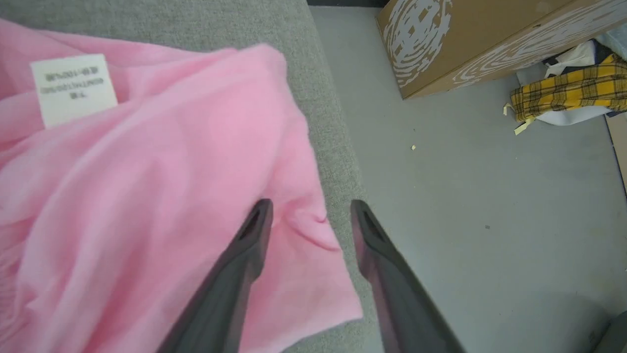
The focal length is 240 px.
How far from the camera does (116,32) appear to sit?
5.09 inches

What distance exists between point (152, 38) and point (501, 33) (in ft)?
1.823

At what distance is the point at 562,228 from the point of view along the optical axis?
75.4 cm

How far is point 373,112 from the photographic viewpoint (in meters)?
0.626

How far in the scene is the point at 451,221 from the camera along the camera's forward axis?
63.6 centimetres

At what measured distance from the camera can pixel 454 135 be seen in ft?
2.323

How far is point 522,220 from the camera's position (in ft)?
2.354

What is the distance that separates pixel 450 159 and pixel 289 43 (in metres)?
0.645

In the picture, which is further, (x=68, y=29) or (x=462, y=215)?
(x=462, y=215)

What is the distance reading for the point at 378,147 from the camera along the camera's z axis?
61.0 centimetres

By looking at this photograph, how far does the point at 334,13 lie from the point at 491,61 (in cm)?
39.4

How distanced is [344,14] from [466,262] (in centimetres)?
71.5

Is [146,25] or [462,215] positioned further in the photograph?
[462,215]

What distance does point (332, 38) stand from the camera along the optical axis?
61.5 cm

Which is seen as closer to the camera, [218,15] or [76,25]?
[76,25]

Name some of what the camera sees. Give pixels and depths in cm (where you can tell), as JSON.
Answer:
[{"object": "cardboard box", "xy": [466, 37], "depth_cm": 48.8}, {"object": "yellow plaid cloth", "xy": [571, 91]}]

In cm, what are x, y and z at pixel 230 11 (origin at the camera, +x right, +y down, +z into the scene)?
(-5.7, -11.3, 16.3)

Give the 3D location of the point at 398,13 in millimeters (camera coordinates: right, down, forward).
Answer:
(223, -430, 631)
